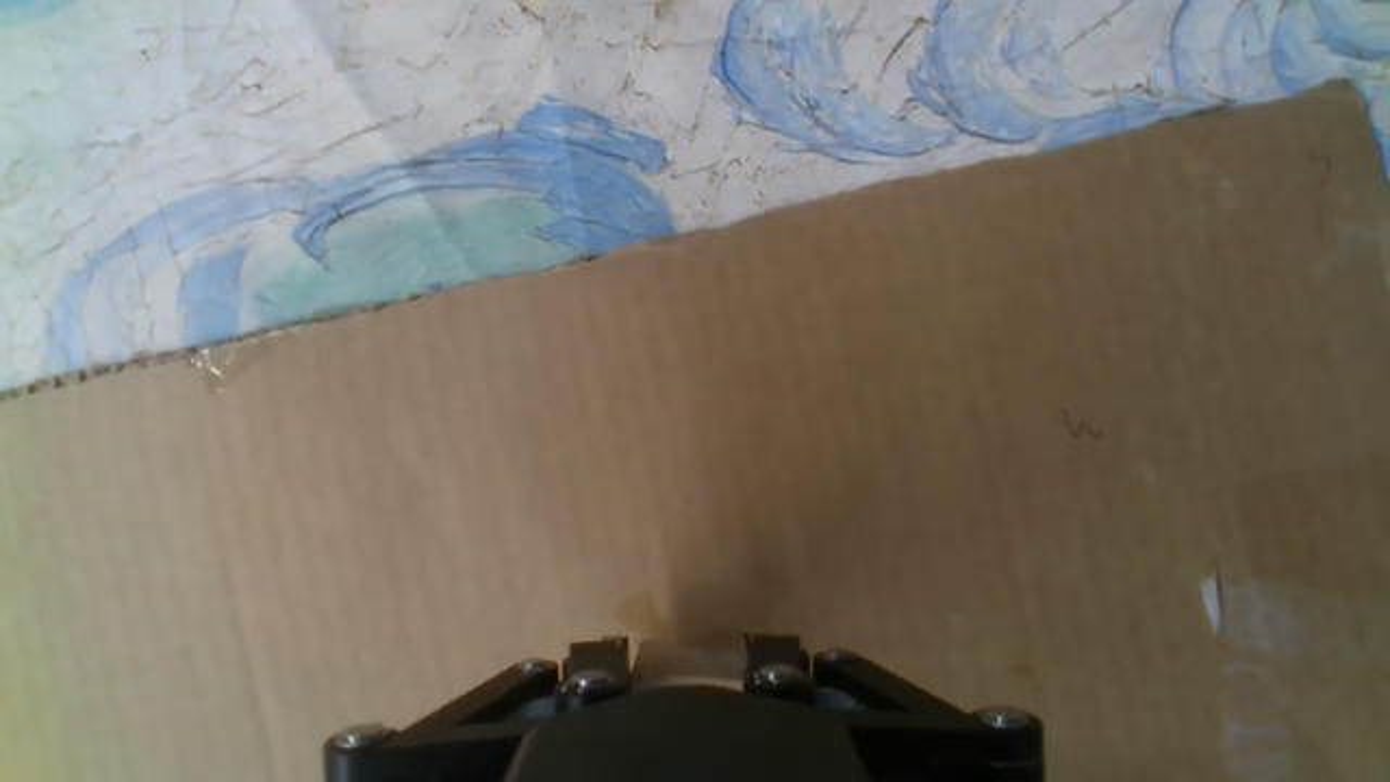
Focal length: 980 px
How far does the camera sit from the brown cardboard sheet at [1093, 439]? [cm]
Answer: 28.3
